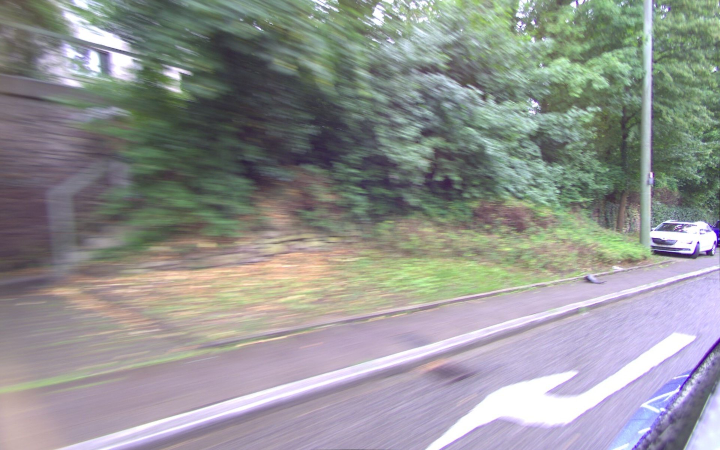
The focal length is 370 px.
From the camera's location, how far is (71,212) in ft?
23.4

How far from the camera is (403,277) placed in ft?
22.9

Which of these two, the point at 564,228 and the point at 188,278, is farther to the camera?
the point at 564,228

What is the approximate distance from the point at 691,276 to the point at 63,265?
14.8 m

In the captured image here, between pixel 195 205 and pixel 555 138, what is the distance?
12009 mm

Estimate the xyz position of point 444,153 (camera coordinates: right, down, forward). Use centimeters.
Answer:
(242, -175, 1005)

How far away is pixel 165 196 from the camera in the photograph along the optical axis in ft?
19.8

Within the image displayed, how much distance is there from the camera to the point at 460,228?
959 centimetres

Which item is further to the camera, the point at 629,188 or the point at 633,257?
the point at 629,188

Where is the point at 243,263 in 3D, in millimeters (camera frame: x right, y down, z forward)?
(-2004, 735, 6688)

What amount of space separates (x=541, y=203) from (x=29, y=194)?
1242 centimetres

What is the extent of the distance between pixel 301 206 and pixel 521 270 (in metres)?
5.24

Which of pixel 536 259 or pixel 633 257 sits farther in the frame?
pixel 633 257

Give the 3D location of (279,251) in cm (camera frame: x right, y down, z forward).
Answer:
(-144, 55, 707)

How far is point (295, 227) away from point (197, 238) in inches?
72.2

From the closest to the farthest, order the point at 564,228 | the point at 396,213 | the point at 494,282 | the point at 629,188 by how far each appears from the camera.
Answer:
the point at 494,282 → the point at 396,213 → the point at 564,228 → the point at 629,188

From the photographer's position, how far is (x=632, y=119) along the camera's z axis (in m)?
18.4

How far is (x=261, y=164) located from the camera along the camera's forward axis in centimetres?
703

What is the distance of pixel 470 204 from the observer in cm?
1012

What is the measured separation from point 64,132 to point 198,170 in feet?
10.1

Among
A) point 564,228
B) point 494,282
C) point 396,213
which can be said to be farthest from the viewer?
point 564,228

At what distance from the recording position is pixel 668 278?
941cm

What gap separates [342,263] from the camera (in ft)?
23.6
